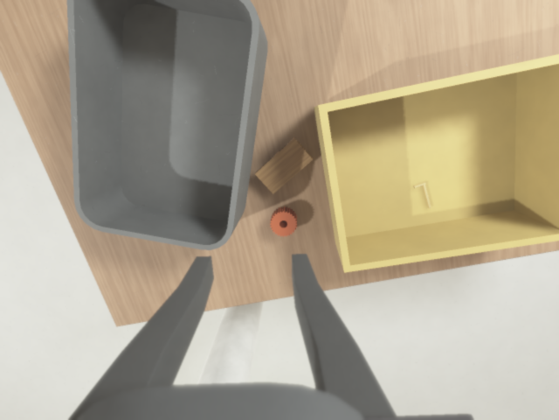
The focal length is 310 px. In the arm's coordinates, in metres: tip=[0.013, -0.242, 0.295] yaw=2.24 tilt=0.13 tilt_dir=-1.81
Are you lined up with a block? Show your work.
Block: at (284, 165)
Where the gripper would land: (280, 172)
Error right in the picture: about 0.004 m
Error up in the picture: about 0.007 m
Picture right, in the arm's axes = (cos(yaw), sin(yaw)) = (cos(2.24), sin(2.24)) = (-0.620, 0.784)
Picture up, in the arm's axes = (-sin(yaw), cos(yaw)) = (-0.784, -0.620)
Move = error right * picture right + error up * picture up = 0.004 * (-0.620, 0.784) + 0.007 * (-0.784, -0.620) = (-0.008, -0.001) m
Target = tip + move = (0.013, -0.242) + (-0.008, -0.001) = (0.005, -0.243) m
Length of the move = sqrt((-0.008)^2 + (-0.001)^2) = 0.008 m
Lined up (within 0.02 m)? 0.008 < 0.02, so yes
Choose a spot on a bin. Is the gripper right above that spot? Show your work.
Bin: at (164, 115)
Where the gripper would land: (280, 172)
Error right in the picture: about -0.130 m
Error up in the picture: about 0.062 m
Picture right, in the arm's axes = (cos(yaw), sin(yaw)) = (cos(2.24), sin(2.24)) = (-0.620, 0.784)
Picture up, in the arm's axes = (-sin(yaw), cos(yaw)) = (-0.784, -0.620)
Move = error right * picture right + error up * picture up = -0.130 * (-0.620, 0.784) + 0.062 * (-0.784, -0.620) = (0.032, -0.140) m
Target = tip + move = (0.013, -0.242) + (0.032, -0.140) = (0.045, -0.382) m
Length of the move = sqrt(0.032^2 + (-0.140)^2) = 0.144 m
Lined up (within 0.02 m)? 0.144 >= 0.02, so no
